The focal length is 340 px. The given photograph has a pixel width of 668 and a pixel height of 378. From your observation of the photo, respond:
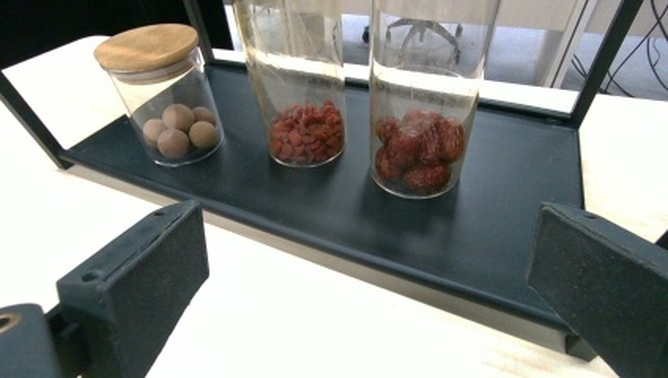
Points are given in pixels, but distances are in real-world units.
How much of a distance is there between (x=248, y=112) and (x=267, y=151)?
0.068m

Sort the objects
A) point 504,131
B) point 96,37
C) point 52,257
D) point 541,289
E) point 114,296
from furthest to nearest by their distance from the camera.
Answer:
1. point 96,37
2. point 504,131
3. point 52,257
4. point 541,289
5. point 114,296

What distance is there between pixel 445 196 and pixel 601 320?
0.166 m

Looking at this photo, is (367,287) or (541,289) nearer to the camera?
(541,289)

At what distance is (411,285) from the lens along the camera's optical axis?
0.195m

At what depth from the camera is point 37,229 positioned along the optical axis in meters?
0.243

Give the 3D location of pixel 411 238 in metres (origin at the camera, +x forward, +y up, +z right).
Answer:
(0.211, -0.031, 0.048)

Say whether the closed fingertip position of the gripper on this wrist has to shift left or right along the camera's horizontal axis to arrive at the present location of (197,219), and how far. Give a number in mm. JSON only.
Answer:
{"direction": "left", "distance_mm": 43}

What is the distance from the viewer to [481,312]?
0.595 feet

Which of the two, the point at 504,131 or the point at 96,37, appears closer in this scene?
the point at 504,131

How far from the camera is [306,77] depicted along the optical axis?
21.7 cm

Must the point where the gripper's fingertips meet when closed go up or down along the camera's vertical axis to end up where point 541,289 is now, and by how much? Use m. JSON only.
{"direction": "down", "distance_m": 0.020}

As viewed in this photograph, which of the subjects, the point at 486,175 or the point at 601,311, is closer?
the point at 601,311

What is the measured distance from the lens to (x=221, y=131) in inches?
11.44

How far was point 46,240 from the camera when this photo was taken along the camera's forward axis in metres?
0.235

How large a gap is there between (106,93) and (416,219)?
38.4cm

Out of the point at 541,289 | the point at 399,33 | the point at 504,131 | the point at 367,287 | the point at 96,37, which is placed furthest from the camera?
the point at 96,37

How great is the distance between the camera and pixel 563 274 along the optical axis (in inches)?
3.16

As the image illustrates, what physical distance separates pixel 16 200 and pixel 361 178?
26.9cm

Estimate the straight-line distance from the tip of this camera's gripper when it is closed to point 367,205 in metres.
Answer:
0.122

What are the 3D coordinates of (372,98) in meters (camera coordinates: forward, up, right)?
(0.208, 0.055, 0.024)

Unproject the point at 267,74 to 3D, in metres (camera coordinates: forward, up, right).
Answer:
(0.217, 0.072, -0.042)

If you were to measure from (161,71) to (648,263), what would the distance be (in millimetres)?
250

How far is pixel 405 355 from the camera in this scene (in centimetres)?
16.8

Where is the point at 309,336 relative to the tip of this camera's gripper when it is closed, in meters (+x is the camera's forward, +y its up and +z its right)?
(0.065, -0.070, -0.021)

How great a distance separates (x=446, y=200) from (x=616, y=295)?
0.547ft

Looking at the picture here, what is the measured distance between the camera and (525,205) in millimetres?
225
